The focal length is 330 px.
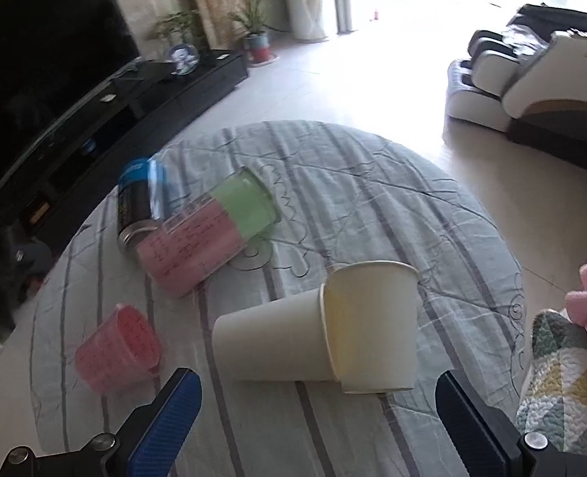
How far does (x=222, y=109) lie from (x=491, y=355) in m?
1.899

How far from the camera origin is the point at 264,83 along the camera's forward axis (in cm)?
193.9

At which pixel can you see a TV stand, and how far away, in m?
(106, 119), 1.359 m

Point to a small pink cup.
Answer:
(119, 349)

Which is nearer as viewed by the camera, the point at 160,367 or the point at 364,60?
the point at 160,367

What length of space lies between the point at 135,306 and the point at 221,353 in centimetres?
14.5

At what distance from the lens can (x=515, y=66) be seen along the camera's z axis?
3.580ft

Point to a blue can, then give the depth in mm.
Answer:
(138,205), 321 mm

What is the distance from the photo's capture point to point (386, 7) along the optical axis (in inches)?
97.33

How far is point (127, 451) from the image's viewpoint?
0.064m

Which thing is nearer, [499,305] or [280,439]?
[280,439]

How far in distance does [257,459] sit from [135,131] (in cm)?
167.3

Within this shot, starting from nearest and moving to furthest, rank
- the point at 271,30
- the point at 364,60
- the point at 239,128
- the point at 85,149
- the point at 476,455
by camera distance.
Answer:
the point at 476,455, the point at 239,128, the point at 85,149, the point at 364,60, the point at 271,30

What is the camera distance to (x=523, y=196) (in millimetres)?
1178

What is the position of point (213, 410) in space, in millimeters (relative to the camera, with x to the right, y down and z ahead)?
(-68, 138, 243)

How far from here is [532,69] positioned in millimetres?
992

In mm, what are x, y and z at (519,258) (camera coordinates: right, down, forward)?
(821, 46, 1021)

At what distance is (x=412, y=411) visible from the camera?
0.218 meters

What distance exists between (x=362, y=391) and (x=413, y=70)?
214.4 centimetres

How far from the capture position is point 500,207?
3.816 feet

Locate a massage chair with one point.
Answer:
(577, 71)

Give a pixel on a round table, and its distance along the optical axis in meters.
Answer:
[350, 456], 0.206 meters
